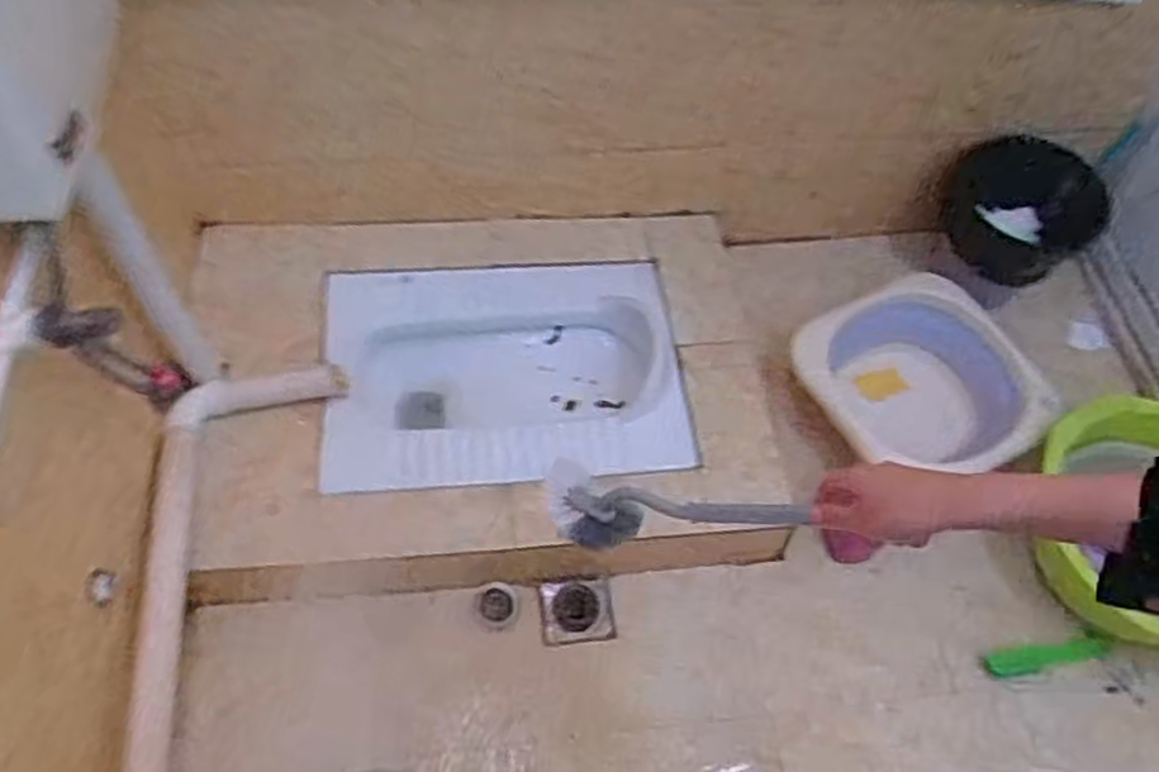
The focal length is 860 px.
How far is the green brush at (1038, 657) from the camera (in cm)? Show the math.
Edge pixels: (983, 667), (1111, 643)
True size across the line of sight ≈ 20.0 cm
Size in the image = √((1111 - 983)² + (667 - 643)²) = 130 px
Distance from the camera = focal length × true size / size in the image = 860 × 20.0 / 130 = 132.3 cm
